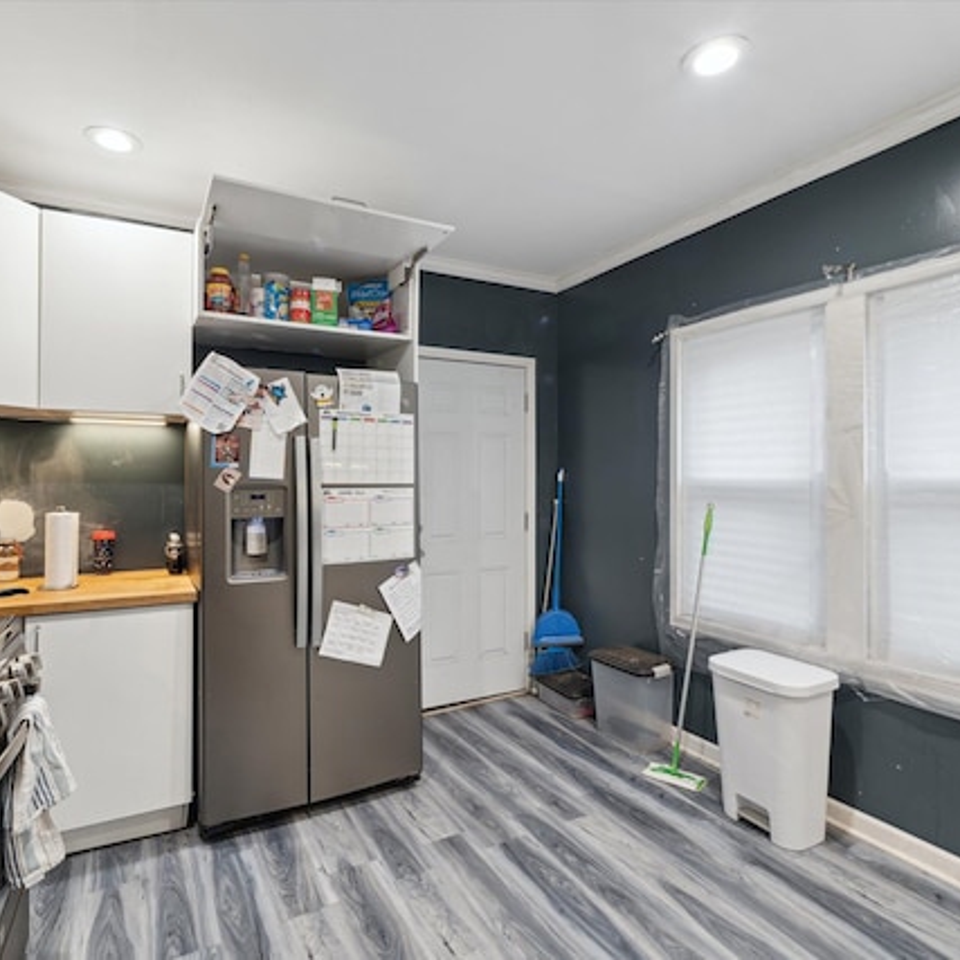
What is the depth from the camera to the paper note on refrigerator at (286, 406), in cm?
229.9
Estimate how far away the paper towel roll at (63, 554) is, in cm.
221.7
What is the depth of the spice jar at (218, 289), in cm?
238.3
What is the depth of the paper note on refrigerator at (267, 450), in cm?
227.7
